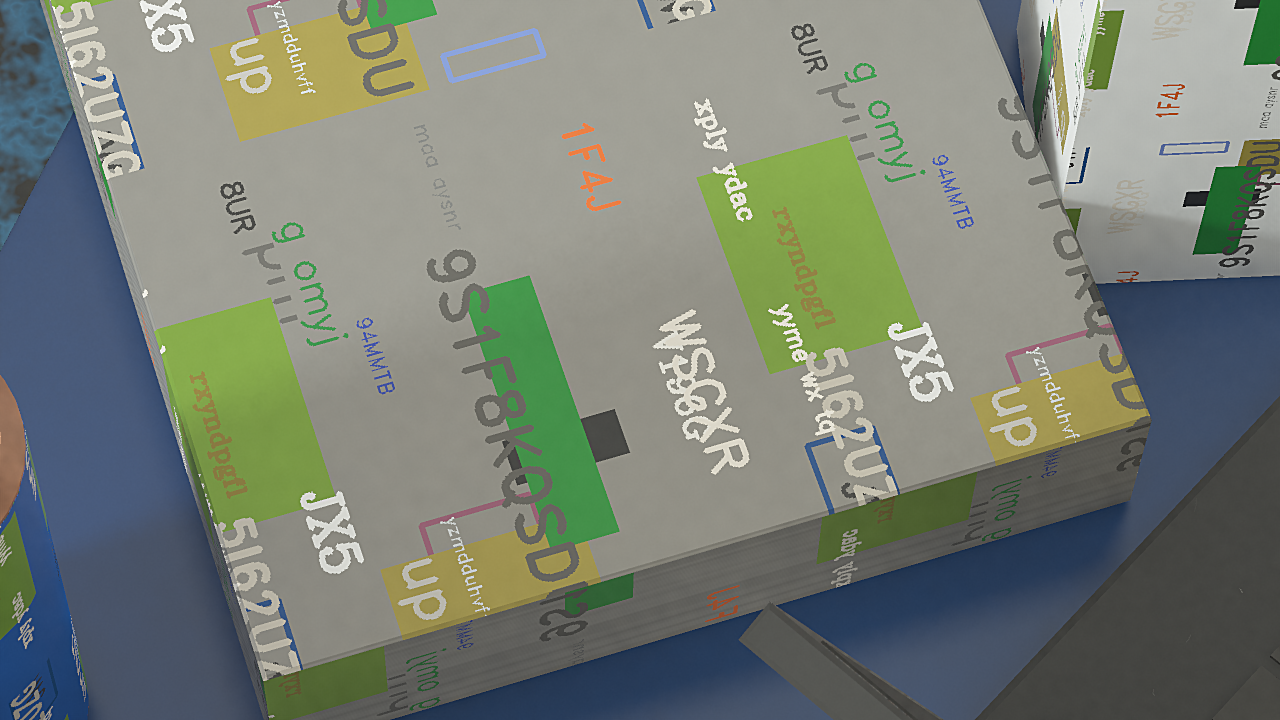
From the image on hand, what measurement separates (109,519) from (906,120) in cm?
18.7

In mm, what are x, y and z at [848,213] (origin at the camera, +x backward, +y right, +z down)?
(-968, 43, -30)

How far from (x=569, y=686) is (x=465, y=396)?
6.6 centimetres

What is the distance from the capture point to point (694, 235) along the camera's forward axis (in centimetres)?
96.5

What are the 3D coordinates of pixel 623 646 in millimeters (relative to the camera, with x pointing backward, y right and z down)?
(-966, -3, 59)

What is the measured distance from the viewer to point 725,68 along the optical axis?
3.222 ft

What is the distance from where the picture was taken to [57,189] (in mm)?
1014

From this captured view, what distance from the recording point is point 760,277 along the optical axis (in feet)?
3.152

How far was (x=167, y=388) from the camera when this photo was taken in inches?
38.00

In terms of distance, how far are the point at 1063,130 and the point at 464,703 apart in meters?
0.171

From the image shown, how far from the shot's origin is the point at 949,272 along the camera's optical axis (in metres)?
0.962

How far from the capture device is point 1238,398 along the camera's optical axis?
3.271 ft

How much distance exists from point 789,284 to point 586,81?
6.3 centimetres

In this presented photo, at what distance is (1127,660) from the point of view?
957mm

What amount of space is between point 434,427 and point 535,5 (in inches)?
3.96

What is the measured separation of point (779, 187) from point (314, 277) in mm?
98

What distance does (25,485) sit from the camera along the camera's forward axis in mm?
847

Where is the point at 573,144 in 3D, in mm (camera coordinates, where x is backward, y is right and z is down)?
(-974, -14, -45)
